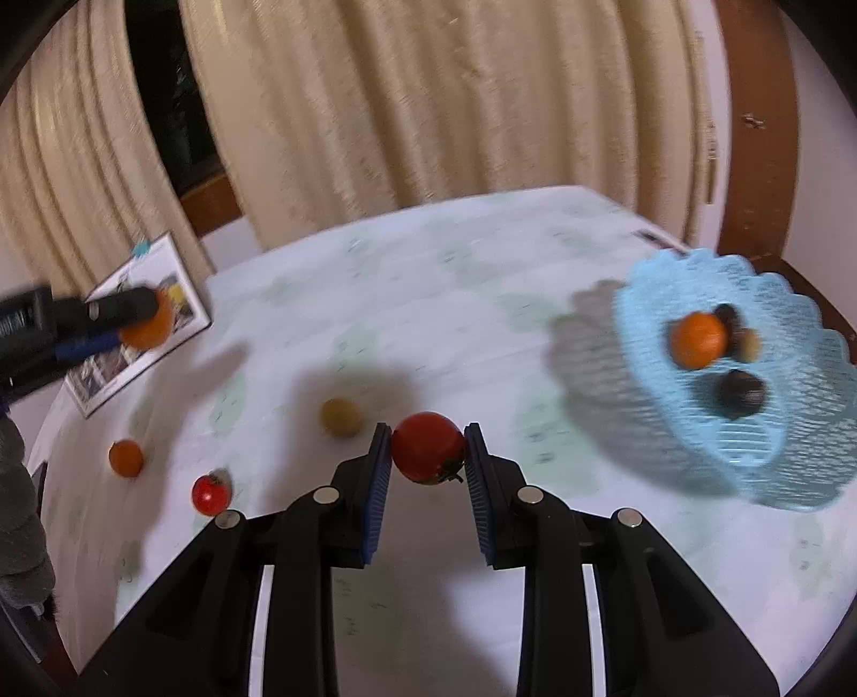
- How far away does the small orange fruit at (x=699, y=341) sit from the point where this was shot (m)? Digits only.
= 0.157
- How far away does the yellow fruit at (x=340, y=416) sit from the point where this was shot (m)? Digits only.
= 0.196
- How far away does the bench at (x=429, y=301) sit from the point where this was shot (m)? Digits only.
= 0.295
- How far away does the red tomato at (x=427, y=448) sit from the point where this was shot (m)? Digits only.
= 0.108
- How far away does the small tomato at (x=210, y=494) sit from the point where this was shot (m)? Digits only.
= 0.164
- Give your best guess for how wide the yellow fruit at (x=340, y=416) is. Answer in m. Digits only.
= 0.029
